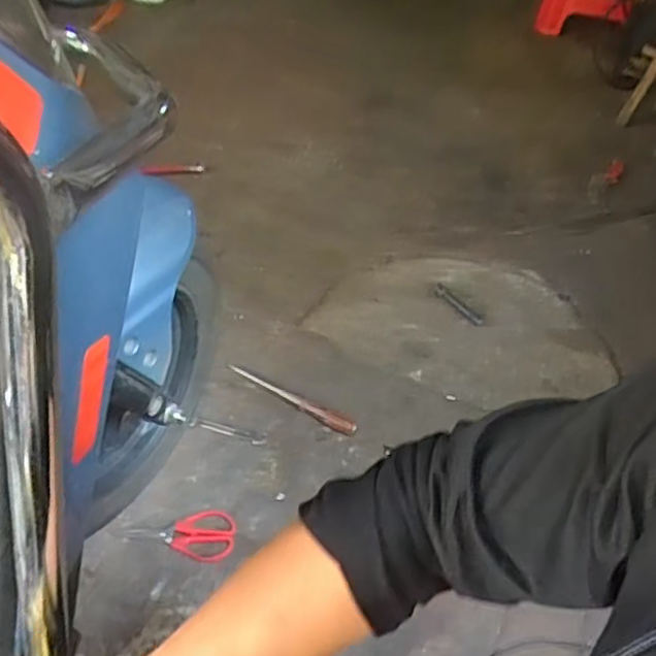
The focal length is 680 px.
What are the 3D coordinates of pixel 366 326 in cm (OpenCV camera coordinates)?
(7.4, -0.3, 129.9)

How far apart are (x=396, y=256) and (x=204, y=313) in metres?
0.685

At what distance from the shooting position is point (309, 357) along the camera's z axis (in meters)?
1.237

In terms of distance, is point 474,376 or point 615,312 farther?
point 615,312

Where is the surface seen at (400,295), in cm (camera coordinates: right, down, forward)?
(14.9, -6.6, 138.3)

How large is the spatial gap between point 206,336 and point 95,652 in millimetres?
425

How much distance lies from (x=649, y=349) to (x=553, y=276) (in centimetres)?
23.7

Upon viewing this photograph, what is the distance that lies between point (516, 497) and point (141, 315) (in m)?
0.381

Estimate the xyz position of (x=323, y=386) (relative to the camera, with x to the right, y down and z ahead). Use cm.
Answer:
(-0.8, 10.2, 118.8)

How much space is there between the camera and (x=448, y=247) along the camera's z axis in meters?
1.502

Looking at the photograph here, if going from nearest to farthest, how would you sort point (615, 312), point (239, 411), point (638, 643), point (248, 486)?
point (638, 643)
point (248, 486)
point (239, 411)
point (615, 312)

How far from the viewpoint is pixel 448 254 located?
1.487 meters

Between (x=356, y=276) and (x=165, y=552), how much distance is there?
2.275 feet

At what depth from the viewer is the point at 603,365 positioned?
49.43 inches

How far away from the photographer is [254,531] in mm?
982

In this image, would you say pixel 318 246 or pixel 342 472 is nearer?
pixel 342 472

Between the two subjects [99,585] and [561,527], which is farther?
[99,585]

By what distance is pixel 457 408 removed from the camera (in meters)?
1.166

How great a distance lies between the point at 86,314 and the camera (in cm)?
36.5

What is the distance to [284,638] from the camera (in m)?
0.386

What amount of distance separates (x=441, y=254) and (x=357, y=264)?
19.6cm

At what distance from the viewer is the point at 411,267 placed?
1.442 m

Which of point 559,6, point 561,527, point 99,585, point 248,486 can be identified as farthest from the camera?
point 559,6
